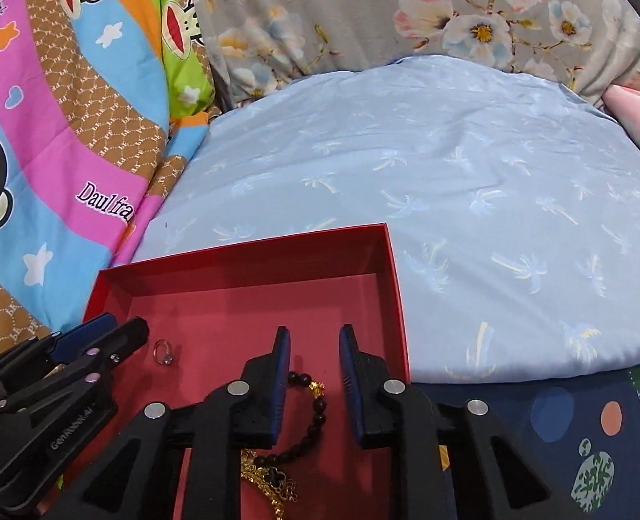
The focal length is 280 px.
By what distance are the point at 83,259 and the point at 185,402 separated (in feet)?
0.747

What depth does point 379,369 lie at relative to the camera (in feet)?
0.293

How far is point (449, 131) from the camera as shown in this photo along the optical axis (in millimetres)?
351

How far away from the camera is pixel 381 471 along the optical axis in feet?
0.381

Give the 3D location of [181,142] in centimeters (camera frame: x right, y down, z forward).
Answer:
(-26.0, -22.6, 44.3)

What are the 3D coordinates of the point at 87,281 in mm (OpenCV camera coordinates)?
(-258, 22, 225)

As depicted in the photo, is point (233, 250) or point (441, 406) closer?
point (441, 406)

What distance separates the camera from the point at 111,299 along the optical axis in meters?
0.198

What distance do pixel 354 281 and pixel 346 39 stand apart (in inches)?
31.14

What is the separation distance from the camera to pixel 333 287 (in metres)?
0.185

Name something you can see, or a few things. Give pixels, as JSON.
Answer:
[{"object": "dark bead bracelet", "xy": [312, 409]}]

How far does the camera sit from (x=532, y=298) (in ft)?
0.499

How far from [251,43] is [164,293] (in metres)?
0.836

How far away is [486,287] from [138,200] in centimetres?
40.8

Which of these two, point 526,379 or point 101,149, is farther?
point 101,149

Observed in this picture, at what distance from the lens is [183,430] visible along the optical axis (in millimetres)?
61

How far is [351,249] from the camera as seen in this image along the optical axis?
16.3cm
